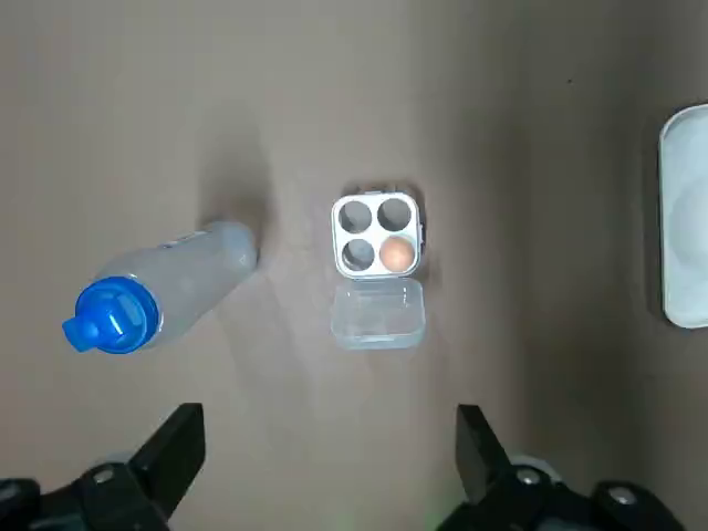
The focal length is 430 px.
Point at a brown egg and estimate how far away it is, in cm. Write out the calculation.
Pixel: (396, 253)
Edges: (384, 241), (409, 266)
Size in pixels = √((409 - 384)² + (266 - 241)²) = 35 px
True size ≈ 4.2 cm
Depth = focal length · true size / size in pixels = 430 · 4.2 / 35 = 51.6 cm
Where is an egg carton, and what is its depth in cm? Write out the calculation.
Pixel: (367, 218)
Edges: (332, 235), (422, 235)
Size in pixels = 422 - 332 = 90 px
True size ≈ 10.9 cm
Depth = focal length · true size / size in pixels = 430 · 10.9 / 90 = 52.1 cm
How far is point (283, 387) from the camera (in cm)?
61.4
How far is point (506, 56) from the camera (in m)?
0.486
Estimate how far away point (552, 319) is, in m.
0.558
